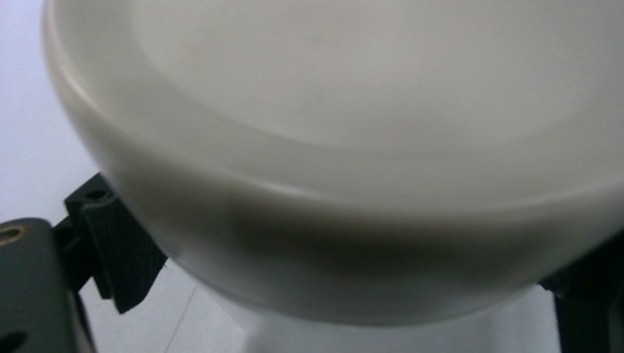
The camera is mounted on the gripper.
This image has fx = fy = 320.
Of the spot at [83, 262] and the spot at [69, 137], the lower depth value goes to the spot at [83, 262].
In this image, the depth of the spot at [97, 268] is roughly 7 cm.
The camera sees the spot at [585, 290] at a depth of 7 cm.
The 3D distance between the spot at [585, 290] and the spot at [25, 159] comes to 28 cm.
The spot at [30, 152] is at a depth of 21 cm.
